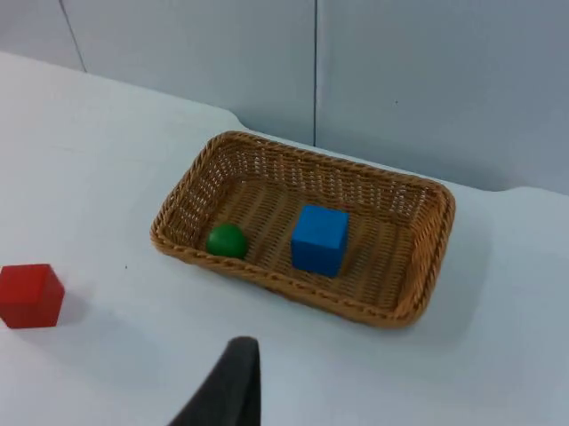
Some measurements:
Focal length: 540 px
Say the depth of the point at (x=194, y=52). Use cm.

75.7

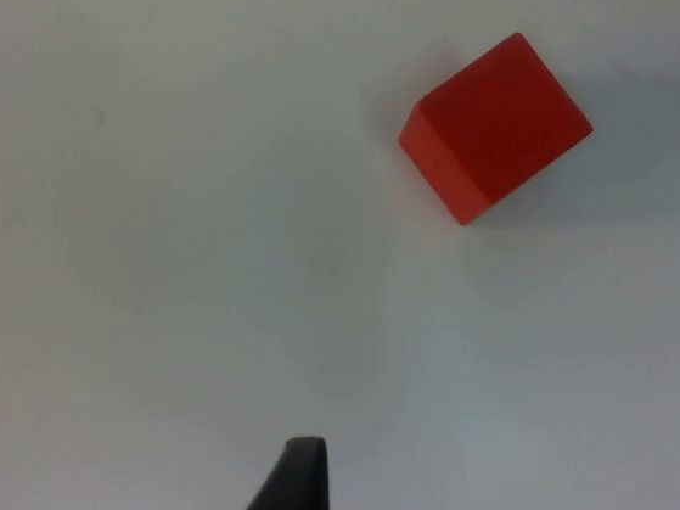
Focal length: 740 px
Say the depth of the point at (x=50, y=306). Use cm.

30.8

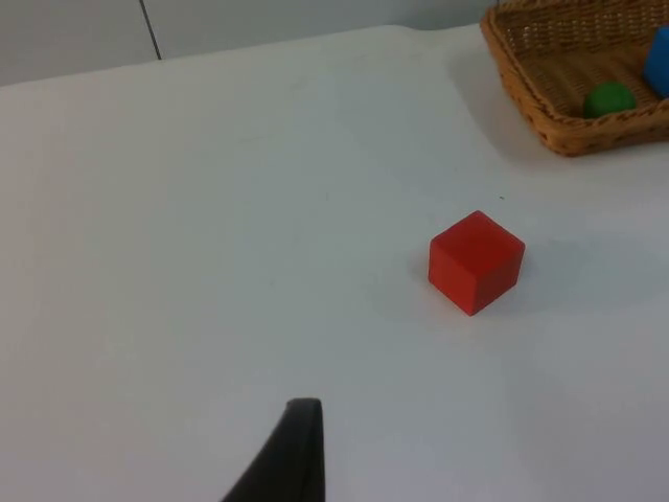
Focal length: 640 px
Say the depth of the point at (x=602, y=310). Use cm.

47.5

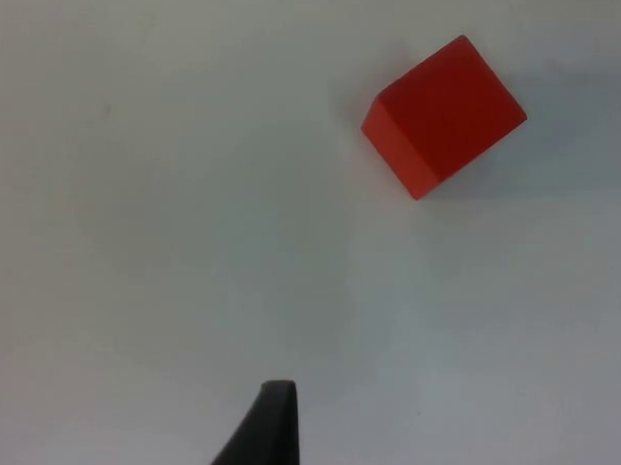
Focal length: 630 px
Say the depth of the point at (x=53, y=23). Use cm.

32.7

